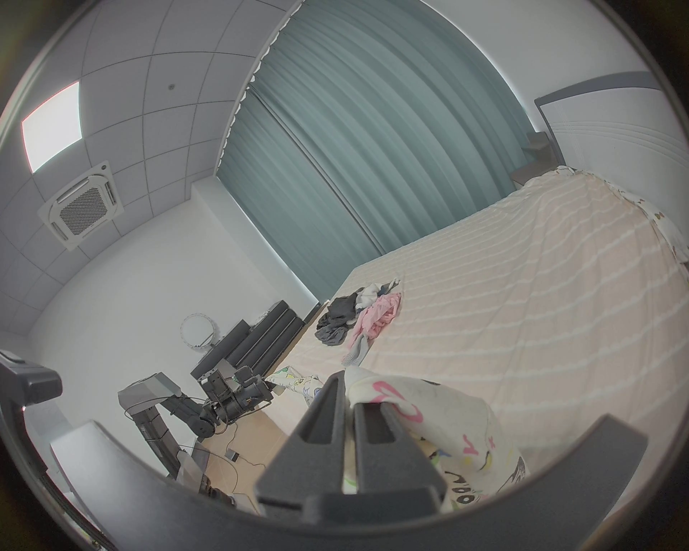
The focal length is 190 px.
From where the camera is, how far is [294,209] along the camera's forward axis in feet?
7.258

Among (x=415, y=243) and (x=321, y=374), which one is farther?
(x=415, y=243)

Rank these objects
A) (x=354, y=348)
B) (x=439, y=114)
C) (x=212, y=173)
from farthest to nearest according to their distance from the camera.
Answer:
(x=212, y=173) > (x=439, y=114) > (x=354, y=348)

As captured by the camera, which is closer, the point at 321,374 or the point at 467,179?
the point at 321,374

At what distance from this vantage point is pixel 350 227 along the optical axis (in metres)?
1.987

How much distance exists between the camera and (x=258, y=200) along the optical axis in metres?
2.438

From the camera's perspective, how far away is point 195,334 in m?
2.098

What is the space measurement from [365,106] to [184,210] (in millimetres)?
3099

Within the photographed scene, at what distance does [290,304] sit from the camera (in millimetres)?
2852

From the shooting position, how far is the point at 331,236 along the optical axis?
7.198 feet

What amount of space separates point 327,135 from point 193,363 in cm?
318.0

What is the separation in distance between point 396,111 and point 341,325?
5.290 ft

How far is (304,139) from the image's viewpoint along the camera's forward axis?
5.227 feet

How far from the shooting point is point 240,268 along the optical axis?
2789 millimetres

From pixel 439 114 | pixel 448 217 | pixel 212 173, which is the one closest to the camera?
pixel 439 114

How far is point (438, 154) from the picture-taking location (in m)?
1.183

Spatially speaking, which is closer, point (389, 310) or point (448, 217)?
point (389, 310)

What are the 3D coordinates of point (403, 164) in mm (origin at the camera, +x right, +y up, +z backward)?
(493, 924, -1360)

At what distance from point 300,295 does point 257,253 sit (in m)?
0.965

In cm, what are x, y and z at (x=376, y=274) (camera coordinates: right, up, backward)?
(25.1, 0.8, -142.0)

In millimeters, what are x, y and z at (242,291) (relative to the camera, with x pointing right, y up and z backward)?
(-1608, -250, -2711)

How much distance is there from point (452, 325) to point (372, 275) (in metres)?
0.933

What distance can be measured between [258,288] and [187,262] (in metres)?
1.202
